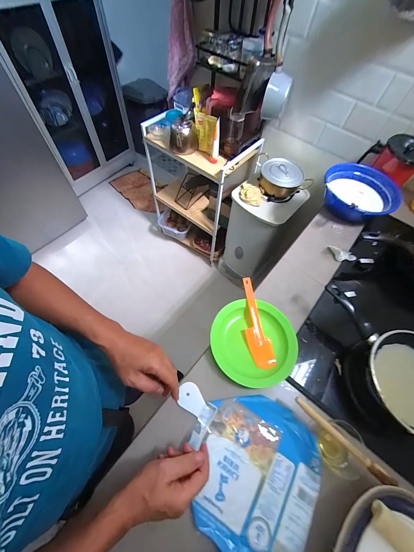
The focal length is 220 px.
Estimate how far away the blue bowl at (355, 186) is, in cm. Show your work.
Opposite edges: (324, 193), (401, 193)
Real size ≈ 26.9 cm
Size in the image = 401 - 324 = 77 px
Depth = focal length · real size / size in the image = 220 · 26.9 / 77 = 76.9 cm
